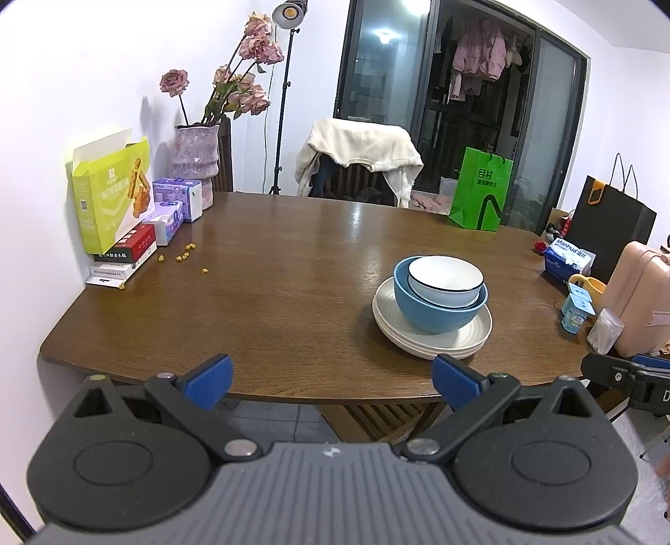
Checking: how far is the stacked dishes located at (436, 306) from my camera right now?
It's roughly 16.5 inches from the lens.
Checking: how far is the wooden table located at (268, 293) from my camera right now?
It's roughly 20.8 inches from the lens.
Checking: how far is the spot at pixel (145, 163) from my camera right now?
It's roughly 21.2 inches from the lens.
